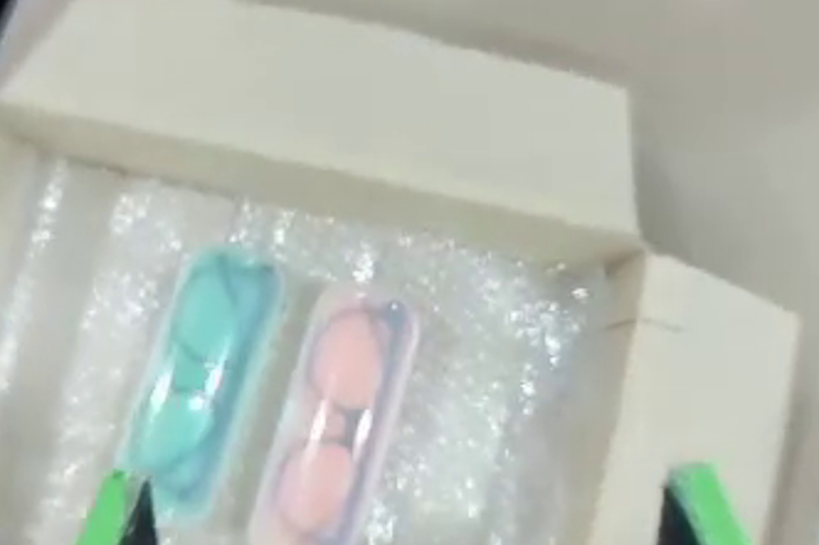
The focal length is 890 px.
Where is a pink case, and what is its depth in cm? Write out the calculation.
Position in the image: (358, 348)
Edges: (283, 414), (385, 445)
Size in the image = sqrt((385 - 283)^2 + (445 - 414)^2) = 107 px
Real size ≈ 6.1 cm
Depth = focal length * real size / size in the image = 890 * 6.1 / 107 = 50.7 cm
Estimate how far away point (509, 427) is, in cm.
51.0
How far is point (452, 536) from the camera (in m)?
0.490
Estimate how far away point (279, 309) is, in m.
0.507
